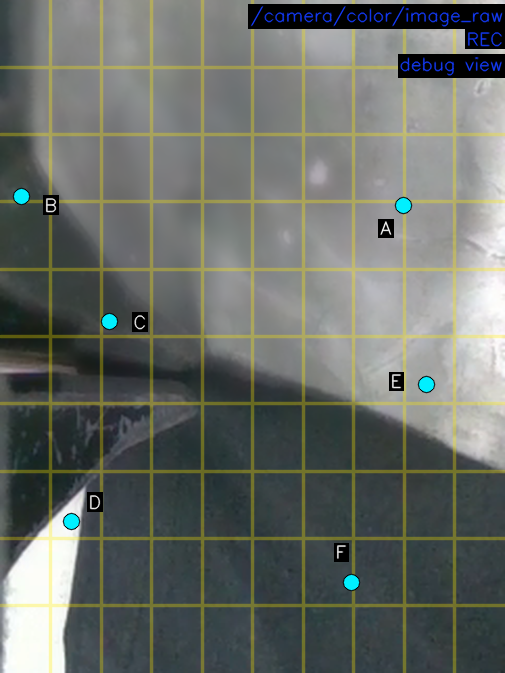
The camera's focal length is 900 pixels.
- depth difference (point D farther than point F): 2.9 cm.
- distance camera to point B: 7.7 cm.
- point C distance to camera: 10.2 cm.
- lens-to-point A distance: 12.6 cm.
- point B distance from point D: 11.7 cm.
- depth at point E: 13.3 cm.
